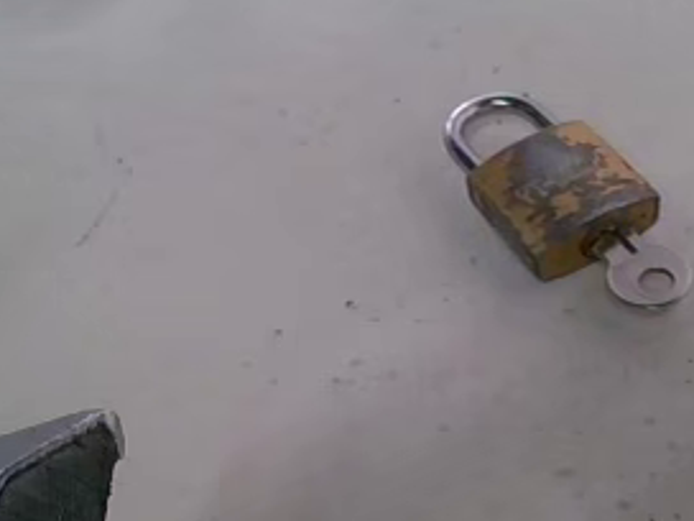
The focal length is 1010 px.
check: width of the key seen at column 641, row 269 < 0.034 m? (Y/N)
Y.

